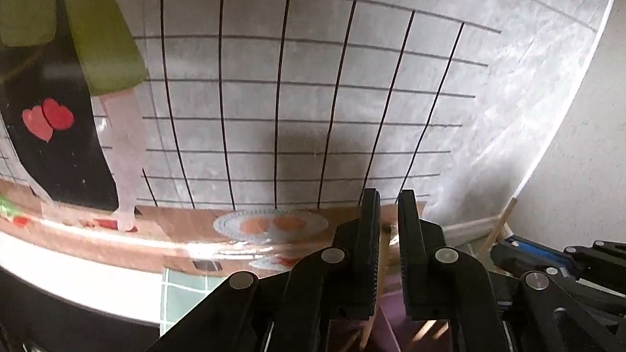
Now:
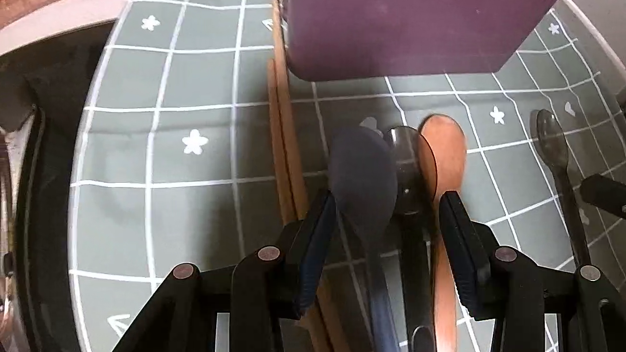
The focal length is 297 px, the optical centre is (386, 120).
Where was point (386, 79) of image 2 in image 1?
out of view
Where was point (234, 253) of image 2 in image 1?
out of view
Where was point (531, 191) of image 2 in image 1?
out of view
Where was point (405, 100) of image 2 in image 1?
out of view
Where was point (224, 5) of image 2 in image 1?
hidden
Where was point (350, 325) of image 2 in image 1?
out of view
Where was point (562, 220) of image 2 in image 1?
out of view
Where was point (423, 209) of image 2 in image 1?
out of view
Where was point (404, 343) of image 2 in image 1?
out of view
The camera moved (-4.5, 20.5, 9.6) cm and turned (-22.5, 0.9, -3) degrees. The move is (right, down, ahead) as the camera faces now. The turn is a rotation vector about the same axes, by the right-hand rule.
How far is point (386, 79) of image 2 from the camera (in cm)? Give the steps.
Same point in image 1: out of view, so can't triangulate
Depth by eye ≈ 19.9 cm
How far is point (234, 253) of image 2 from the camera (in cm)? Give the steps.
Same point in image 1: out of view, so can't triangulate
Depth by eye ≈ 11.4 cm
